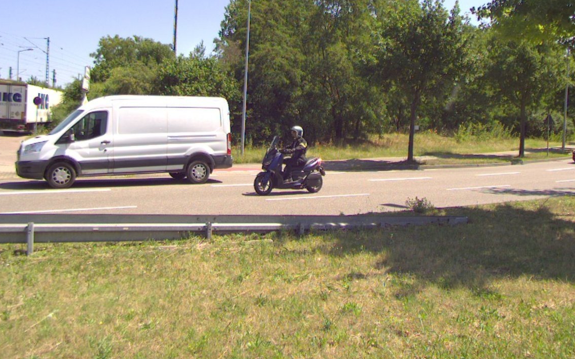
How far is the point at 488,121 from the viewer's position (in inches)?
1902

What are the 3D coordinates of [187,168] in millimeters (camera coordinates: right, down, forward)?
(-2950, -328, 14675)

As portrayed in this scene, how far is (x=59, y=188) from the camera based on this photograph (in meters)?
12.1

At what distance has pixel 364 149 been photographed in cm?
2993

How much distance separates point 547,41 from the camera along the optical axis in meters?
9.67

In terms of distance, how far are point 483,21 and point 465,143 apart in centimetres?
2995

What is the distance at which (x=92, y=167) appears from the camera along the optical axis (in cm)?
1313

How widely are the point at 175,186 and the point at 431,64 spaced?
15504 mm

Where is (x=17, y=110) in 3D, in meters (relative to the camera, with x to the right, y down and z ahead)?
(-20.60, -5.08, 37.29)

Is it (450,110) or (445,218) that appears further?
(450,110)

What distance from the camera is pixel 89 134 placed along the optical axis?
13.0 metres

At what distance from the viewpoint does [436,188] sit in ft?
43.7

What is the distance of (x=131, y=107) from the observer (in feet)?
44.5

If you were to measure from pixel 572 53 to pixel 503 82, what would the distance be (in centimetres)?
2353

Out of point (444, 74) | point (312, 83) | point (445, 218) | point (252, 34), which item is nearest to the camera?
point (445, 218)

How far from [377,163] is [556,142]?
27.8 meters

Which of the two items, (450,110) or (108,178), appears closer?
(108,178)

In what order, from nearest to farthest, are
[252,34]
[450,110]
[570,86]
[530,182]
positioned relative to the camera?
[530,182], [252,34], [570,86], [450,110]

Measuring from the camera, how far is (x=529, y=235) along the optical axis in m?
7.03

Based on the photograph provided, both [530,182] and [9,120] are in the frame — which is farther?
[9,120]

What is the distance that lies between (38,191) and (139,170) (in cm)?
287

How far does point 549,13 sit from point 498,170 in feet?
47.9

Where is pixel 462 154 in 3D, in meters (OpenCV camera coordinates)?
(10.00, -1.43, 28.67)
